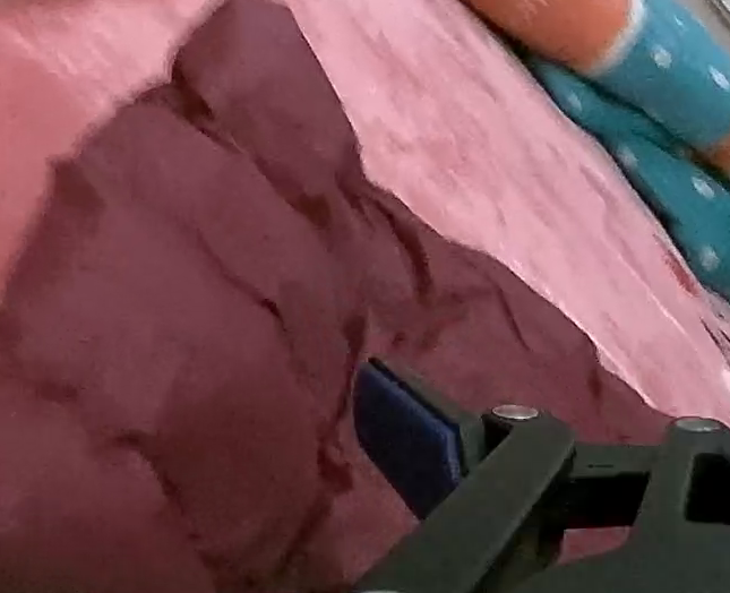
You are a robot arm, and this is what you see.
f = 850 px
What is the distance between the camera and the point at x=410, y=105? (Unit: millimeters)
565

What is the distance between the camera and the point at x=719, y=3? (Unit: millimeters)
2223

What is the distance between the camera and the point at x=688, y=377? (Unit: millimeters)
692

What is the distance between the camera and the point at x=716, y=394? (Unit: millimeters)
725

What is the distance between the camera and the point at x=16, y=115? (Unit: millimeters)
272

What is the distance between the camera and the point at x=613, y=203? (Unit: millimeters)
830

